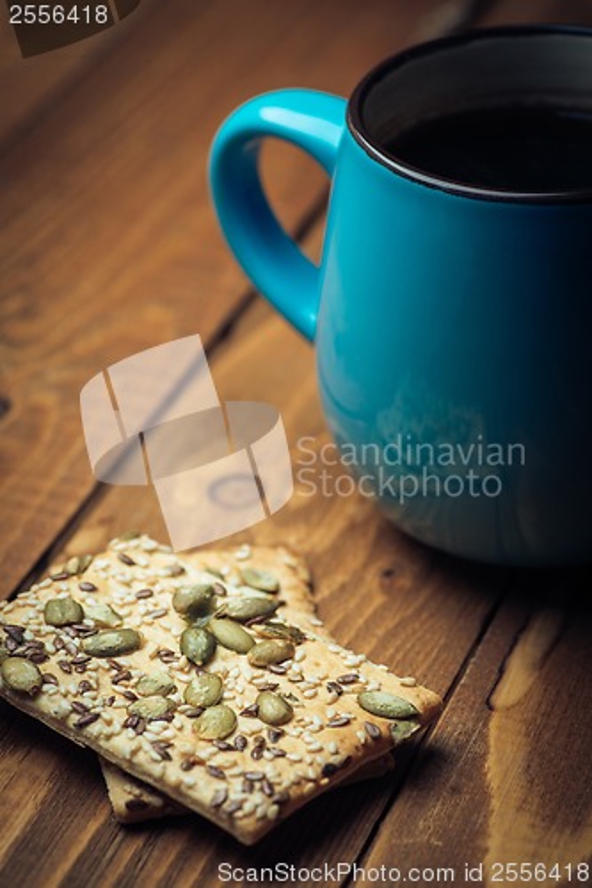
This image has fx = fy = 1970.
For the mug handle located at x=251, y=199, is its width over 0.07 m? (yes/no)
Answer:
no
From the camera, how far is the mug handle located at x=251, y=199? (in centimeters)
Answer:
48 cm
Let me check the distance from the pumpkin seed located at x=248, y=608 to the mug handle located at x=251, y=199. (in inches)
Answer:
4 in
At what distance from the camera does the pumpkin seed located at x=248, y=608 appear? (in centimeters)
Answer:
45 cm
